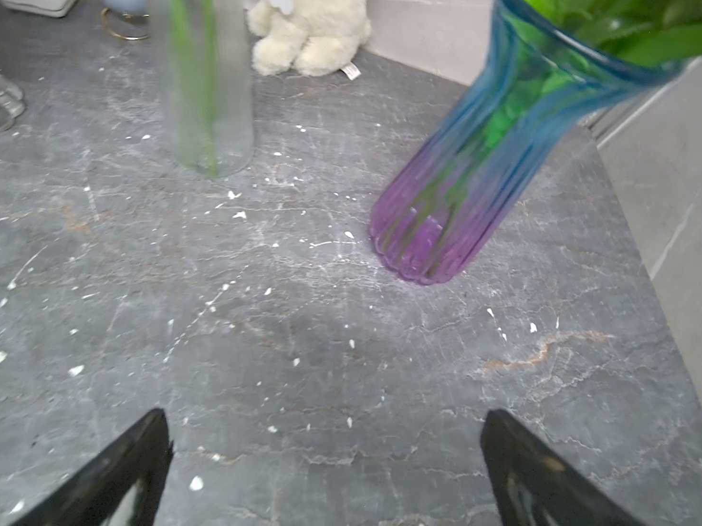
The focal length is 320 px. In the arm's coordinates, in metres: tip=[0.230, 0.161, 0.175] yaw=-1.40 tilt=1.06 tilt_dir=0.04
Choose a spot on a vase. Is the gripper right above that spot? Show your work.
Vase: pixel (545, 79)
Where the gripper would land: (283, 448)
Error right in the picture ≈ 0.098 m
Error up in the picture ≈ 0.139 m
Picture right, in the arm's axes = (cos(yaw), sin(yaw)) = (cos(-1.40), sin(-1.40)) = (0.170, -0.985)
Picture up, in the arm's axes = (-sin(yaw), cos(yaw)) = (0.985, 0.170)
Move = error right · picture right + error up · picture up = 0.098 · (0.170, -0.985) + 0.139 · (0.985, 0.170) = (0.154, -0.073) m
New position = tip + move = (0.230, 0.161) + (0.154, -0.073) = (0.384, 0.088) m
Distance to move = √(0.154² + (-0.073)²) = 0.170 m
Lined up (within 0.02 m)? 0.170 ≥ 0.02, so no
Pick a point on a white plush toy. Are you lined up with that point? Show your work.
White plush toy: pixel (309, 20)
Where the gripper would land: (283, 448)
Error right in the picture ≈ -0.013 m (measured in the arm's xy plane; from this camera angle, the point appears right of the landing spot)
Error up in the picture ≈ 0.408 m
Picture right, in the arm's axes = (cos(yaw), sin(yaw)) = (cos(-1.40), sin(-1.40)) = (0.170, -0.985)
Picture up, in the arm's axes = (-sin(yaw), cos(yaw)) = (0.985, 0.170)
Move = error right · picture right + error up · picture up = -0.013 · (0.170, -0.985) + 0.408 · (0.985, 0.170) = (0.400, 0.082) m
New position = tip + move = (0.230, 0.161) + (0.400, 0.082) = (0.630, 0.243) m
Distance to move = √(0.400² + 0.082²) = 0.408 m
Lined up (within 0.02 m)? 0.408 ≥ 0.02, so no
